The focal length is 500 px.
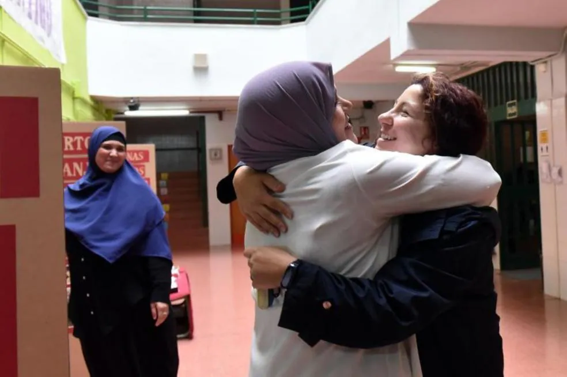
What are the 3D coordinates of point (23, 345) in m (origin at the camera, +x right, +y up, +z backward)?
(-0.62, -0.37, -1.20)

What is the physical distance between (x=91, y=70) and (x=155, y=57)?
91 cm

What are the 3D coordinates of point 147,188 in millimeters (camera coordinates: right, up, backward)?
(-643, 1, -2391)

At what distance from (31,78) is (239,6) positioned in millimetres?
9910

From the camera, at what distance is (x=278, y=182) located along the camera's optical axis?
1041mm

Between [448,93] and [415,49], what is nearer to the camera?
[448,93]

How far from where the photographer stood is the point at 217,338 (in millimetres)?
4086

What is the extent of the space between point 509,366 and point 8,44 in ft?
14.3

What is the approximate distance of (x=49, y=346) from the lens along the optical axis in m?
1.21

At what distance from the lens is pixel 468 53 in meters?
4.46

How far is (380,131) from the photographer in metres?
1.25

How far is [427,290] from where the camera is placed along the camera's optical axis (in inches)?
35.9

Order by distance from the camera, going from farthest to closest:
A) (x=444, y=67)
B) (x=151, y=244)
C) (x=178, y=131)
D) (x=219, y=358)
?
1. (x=178, y=131)
2. (x=444, y=67)
3. (x=219, y=358)
4. (x=151, y=244)

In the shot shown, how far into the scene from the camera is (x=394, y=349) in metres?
1.00

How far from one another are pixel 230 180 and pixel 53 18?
478 centimetres

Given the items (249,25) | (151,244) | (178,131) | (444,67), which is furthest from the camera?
(178,131)

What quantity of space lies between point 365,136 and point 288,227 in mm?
8360

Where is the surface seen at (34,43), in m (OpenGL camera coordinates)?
(-2.27, 1.32, -4.59)

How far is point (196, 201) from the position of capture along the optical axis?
10.6 m

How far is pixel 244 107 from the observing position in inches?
38.8

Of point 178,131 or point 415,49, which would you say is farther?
point 178,131

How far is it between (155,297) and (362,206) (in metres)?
1.51

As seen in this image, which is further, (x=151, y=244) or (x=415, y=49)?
(x=415, y=49)
